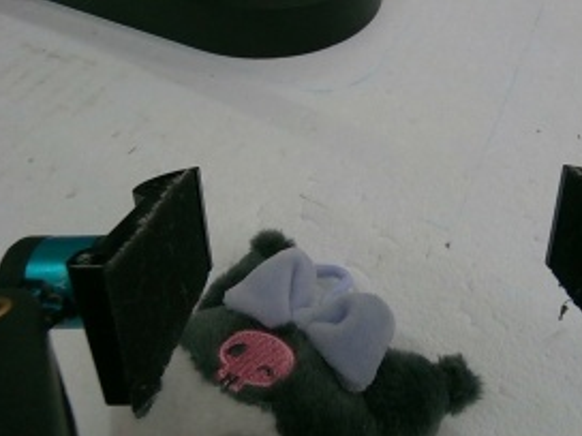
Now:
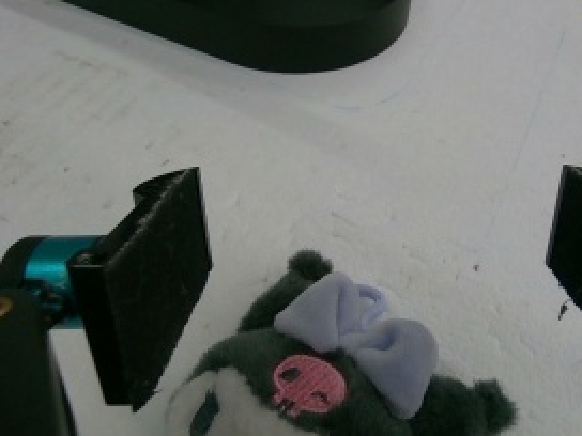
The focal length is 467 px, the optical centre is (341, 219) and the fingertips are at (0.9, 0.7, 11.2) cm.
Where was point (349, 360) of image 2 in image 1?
[300, 334]
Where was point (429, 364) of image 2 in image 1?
[383, 336]
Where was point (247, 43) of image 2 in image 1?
[217, 30]
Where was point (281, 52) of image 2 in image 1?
[251, 37]
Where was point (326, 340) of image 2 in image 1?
[277, 315]
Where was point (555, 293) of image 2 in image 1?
[527, 269]
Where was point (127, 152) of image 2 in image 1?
[93, 142]
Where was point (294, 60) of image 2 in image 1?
[264, 45]
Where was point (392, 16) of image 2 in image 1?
out of view
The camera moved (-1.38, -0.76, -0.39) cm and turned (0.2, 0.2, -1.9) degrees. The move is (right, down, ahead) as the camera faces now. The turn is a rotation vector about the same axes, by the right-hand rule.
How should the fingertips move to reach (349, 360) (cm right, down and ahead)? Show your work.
Same point in image 1: (300, 334)
Lens distortion: small
Without the rotation = (300, 334) rotated by (-0.2, -0.2, 1.9) degrees = (294, 334)
Shift in x = 294 - 349 = -55 px
Pixels from centre = 294 - 341 = -47 px
Depth = (focal length * move right - pixels from centre * move ahead) / shift = (467 * (-1.38) - (-47) * (-0.39)) / (-55) = (-644.46 - 18.33) / (-55) = -662.79 / (-55) = 12.1 cm
Right of the camera = (x - centre x) * depth / focal length = (349 - 341) * 12.1 / 467 = 0.2 cm
Down from the camera = (y - centre y) * depth / focal length = (360 - 219) * 12.1 / 467 = 3.7 cm
Offset = (right, down, depth) - fingertips = (0.2, 3.7, 12.1) - (0.9, 0.7, 11.2) = (-0.7, 3.0, 0.9) cm
Between the fingers? no
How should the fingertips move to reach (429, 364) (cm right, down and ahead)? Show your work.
Same point in image 1: (383, 336)
Lens distortion: small
Without the rotation = (383, 336) rotated by (-0.2, -0.2, 1.9) degrees = (377, 339)
Shift in x = 377 - 429 = -52 px
Pixels from centre = 377 - 341 = 36 px
Depth = (focal length * move right - pixels from centre * move ahead) / shift = (467 * (-1.38) - 36 * (-0.39)) / (-52) = (-644.46 - (-14.04)) / (-52) = -630.42 / (-52) = 12.1 cm
Right of the camera = (x - centre x) * depth / focal length = (429 - 341) * 12.1 / 467 = 2.3 cm
Down from the camera = (y - centre y) * depth / focal length = (364 - 219) * 12.1 / 467 = 3.8 cm
Offset = (right, down, depth) - fingertips = (2.3, 3.8, 12.1) - (0.9, 0.7, 11.2) = (1.4, 3.1, 0.9) cm
Between the fingers? no
